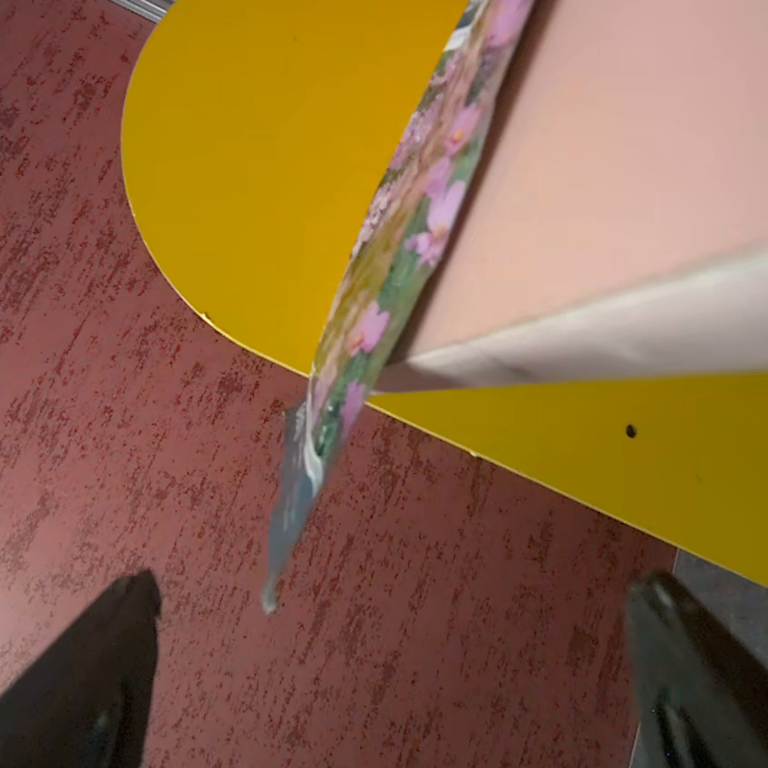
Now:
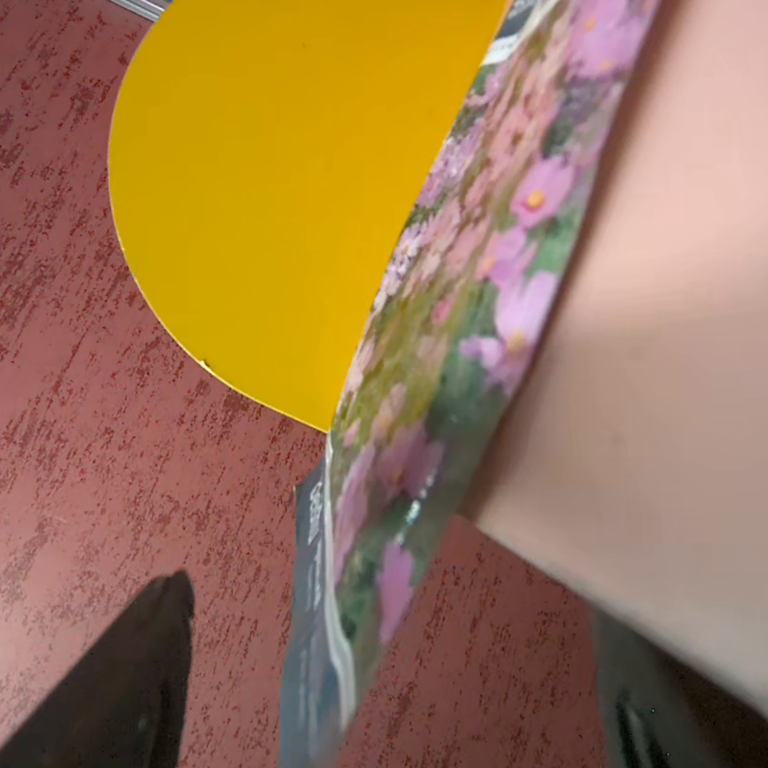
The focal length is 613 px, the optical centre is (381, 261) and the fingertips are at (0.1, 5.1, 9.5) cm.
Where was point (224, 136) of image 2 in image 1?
[222, 117]
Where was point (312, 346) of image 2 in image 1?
[300, 302]
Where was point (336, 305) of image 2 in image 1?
[319, 261]
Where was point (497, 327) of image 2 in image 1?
[428, 224]
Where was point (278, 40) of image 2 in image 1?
[271, 34]
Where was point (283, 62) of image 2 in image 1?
[276, 53]
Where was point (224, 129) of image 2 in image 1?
[222, 112]
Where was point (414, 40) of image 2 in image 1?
[393, 35]
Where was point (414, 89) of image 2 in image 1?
[387, 77]
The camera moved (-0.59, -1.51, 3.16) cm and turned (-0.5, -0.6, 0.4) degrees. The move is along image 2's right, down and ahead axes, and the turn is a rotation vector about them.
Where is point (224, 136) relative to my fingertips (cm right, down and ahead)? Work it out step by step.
Same point in image 1: (222, 117)
Lens distortion: small, but non-square pixels can throw off triangulation
Depth ≈ 24.5 cm
Right of the camera ≈ -6.3 cm
Down from the camera ≈ -4.7 cm
Offset = (right, down, depth) - fingertips = (-6.3, -4.7, 24.5) - (0.1, 5.1, 9.5) = (-6.4, -9.8, 15.0) cm
Between the fingers? no
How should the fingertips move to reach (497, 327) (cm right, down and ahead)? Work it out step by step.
Same point in image 1: (428, 224)
Lens distortion: small, but non-square pixels can throw off triangulation
Depth ≈ 8.8 cm
Right of the camera = (x - centre x) * depth / focal length = (497 - 381) * 8.8 / 613 = 1.7 cm
Down from the camera = (y - centre y) * depth / focal length = (327 - 261) * 8.8 / 613 = 0.9 cm
Offset = (right, down, depth) - fingertips = (1.7, 0.9, 8.8) - (0.1, 5.1, 9.5) = (1.6, -4.2, -0.7) cm
Between the fingers? no
